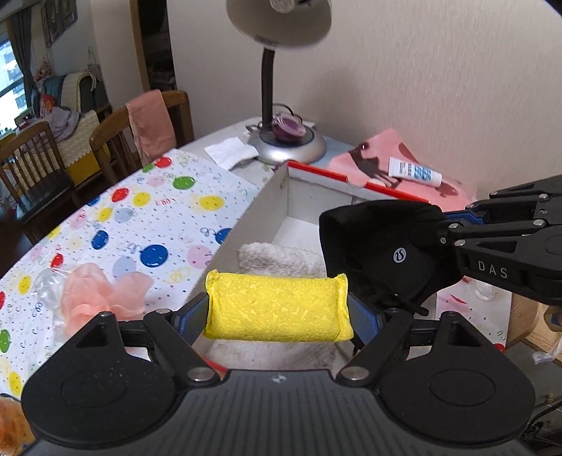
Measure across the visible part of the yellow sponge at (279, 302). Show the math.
True size ≈ 3.4 cm
Edge pixels: (278, 341), (280, 278)
Apparent size = sqrt((280 - 278)^2 + (341 - 278)^2) = 63 px
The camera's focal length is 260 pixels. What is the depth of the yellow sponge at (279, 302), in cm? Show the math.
Depth = focal length * true size / apparent size = 260 * 3.4 / 63 = 14.0 cm
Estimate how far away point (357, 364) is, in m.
0.060
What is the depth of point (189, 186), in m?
0.480
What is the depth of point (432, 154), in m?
0.514
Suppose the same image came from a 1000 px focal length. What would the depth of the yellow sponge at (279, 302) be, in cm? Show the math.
Depth = focal length * true size / apparent size = 1000 * 3.4 / 63 = 54.0 cm
